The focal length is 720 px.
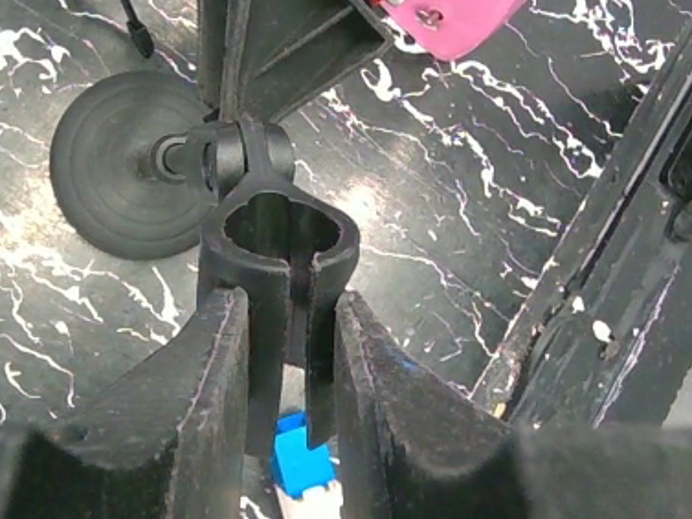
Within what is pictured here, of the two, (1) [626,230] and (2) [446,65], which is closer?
(2) [446,65]

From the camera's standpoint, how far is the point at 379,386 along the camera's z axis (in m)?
0.093

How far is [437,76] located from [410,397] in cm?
45.8

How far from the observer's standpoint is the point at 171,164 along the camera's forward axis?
42.8 cm

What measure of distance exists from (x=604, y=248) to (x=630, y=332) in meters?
0.068

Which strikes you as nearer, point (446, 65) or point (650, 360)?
point (446, 65)

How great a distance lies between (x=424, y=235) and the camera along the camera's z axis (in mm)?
513

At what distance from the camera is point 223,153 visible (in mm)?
164

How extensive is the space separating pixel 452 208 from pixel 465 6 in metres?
0.140

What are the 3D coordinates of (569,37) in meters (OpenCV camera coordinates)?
(0.174, -0.173, 0.560)

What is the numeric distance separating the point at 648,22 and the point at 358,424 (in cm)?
60.3

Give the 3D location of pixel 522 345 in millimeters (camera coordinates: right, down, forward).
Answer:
(129, 63, 545)

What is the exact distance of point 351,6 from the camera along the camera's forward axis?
0.862 ft

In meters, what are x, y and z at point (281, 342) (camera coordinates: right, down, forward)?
(-0.012, 0.016, 0.138)

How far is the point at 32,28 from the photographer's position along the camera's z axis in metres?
0.420

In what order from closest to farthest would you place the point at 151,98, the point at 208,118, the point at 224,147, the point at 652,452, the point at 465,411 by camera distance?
1. the point at 652,452
2. the point at 465,411
3. the point at 224,147
4. the point at 208,118
5. the point at 151,98

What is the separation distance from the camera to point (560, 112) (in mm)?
556

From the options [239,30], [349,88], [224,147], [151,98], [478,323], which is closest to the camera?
[224,147]

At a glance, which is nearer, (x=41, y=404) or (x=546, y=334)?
(x=41, y=404)

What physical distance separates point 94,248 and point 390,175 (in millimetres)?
205

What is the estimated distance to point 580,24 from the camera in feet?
1.851

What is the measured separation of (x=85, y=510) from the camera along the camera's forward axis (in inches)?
1.50

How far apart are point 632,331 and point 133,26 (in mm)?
432
